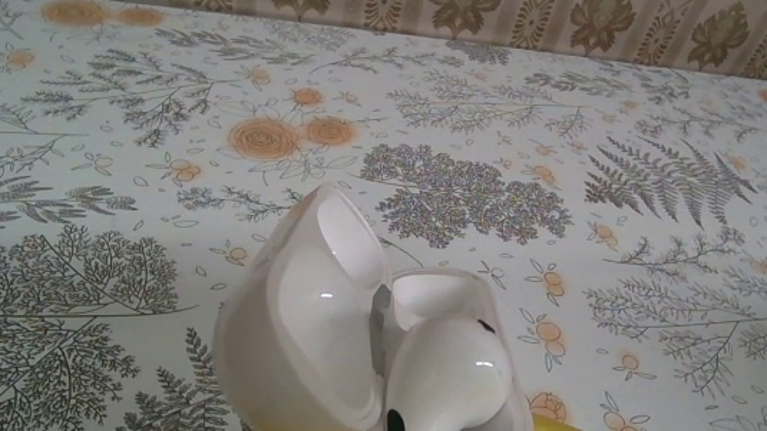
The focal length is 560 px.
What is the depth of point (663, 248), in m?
0.346
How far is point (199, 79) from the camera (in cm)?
36.2
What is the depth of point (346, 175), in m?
0.328
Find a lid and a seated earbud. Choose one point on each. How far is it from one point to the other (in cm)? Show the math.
Lid: at (293, 340), depth ~ 6.1 cm
Seated earbud: at (449, 381), depth ~ 6.5 cm
Offset across the image ~ 1.8 cm
Depth offset = 6.5 - 6.1 = 0.4 cm
Straight-line distance = sqrt(offset across the image**2 + depth offset**2) = sqrt(1.8**2 + 0.4**2) = 1.8 cm
